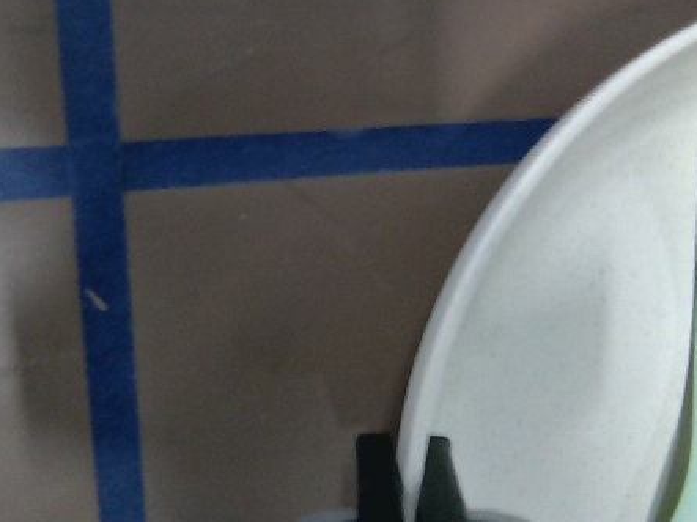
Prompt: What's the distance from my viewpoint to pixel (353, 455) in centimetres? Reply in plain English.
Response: Pixel (353, 455) sits about 18.2 cm away.

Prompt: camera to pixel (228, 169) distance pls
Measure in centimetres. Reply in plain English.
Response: Pixel (228, 169) sits about 15.3 cm away.

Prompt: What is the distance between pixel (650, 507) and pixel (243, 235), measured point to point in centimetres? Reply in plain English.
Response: It's about 12.9 cm.

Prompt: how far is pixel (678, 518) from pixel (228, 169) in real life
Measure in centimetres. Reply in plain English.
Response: 14.7 cm or so.

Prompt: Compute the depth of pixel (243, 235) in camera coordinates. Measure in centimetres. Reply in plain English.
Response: Estimated at 15.8 cm.

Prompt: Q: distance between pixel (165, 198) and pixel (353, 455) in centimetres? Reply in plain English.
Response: Somewhere around 7.9 cm.

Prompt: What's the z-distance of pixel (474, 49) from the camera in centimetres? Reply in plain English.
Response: It's 16.4 cm away.

